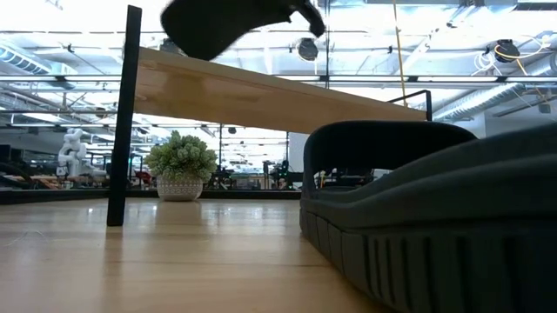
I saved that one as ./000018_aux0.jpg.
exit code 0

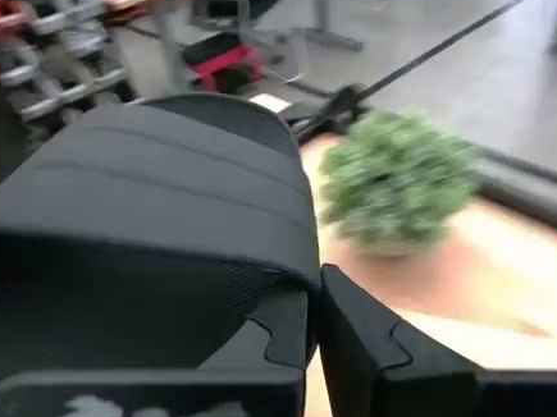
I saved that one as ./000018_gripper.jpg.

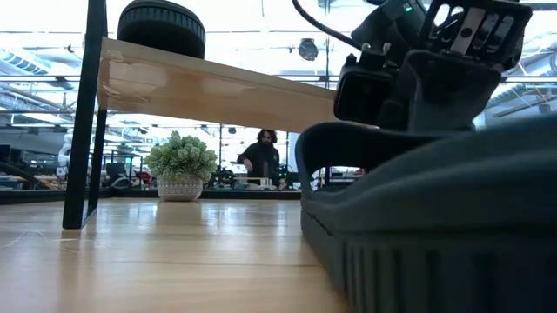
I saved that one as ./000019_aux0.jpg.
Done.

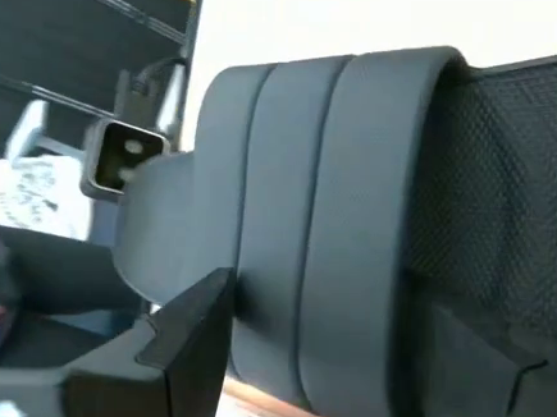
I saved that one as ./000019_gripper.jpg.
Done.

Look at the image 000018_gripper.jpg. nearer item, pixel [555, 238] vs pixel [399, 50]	pixel [555, 238]
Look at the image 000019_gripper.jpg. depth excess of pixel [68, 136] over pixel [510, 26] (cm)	201.5
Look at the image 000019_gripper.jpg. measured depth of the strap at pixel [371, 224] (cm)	8.4
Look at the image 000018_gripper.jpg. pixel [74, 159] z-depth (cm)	10.9
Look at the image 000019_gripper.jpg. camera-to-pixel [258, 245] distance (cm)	9.9
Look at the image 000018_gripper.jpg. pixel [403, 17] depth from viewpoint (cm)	307.6
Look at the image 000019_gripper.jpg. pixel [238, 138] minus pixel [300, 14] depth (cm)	-10.6
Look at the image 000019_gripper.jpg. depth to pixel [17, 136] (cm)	112.5
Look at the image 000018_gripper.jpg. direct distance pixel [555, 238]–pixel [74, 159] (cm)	45.7
